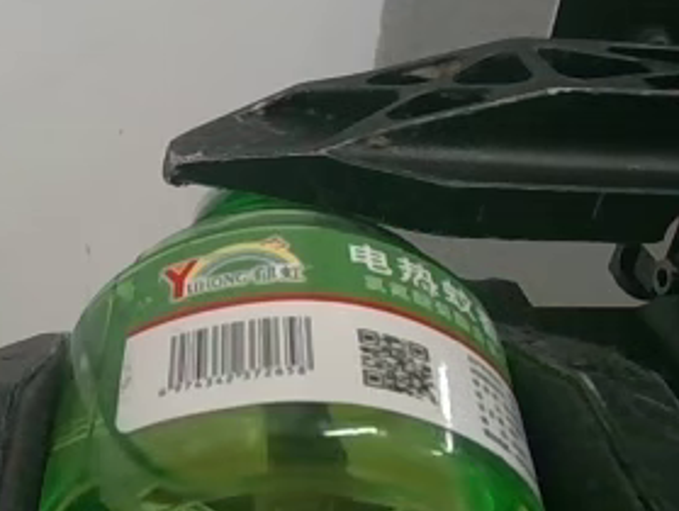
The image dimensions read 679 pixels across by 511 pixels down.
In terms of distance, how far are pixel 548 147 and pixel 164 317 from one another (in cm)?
4.6

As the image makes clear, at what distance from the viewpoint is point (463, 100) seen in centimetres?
10.3

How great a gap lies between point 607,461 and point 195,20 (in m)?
0.36

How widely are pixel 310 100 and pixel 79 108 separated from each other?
23.7 centimetres

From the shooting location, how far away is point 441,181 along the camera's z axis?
0.10 meters

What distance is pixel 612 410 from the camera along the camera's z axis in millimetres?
75

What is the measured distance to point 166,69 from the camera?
1.250 feet

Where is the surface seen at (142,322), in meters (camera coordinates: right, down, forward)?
(-0.016, 0.005, 0.075)

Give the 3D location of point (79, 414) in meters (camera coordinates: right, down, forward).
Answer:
(-0.020, 0.012, 0.073)

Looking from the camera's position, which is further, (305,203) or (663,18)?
(663,18)

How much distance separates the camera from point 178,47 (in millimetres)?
388

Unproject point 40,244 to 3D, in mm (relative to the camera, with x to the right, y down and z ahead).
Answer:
(-99, -4, 308)

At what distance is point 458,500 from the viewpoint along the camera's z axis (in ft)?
0.23

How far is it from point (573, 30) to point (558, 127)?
0.08 m

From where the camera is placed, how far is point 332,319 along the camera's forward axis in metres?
0.07

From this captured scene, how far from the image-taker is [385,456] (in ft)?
0.22

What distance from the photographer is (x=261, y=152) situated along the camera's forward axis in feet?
0.31

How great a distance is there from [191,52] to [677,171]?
1.044 feet

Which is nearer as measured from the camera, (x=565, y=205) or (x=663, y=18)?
(x=565, y=205)
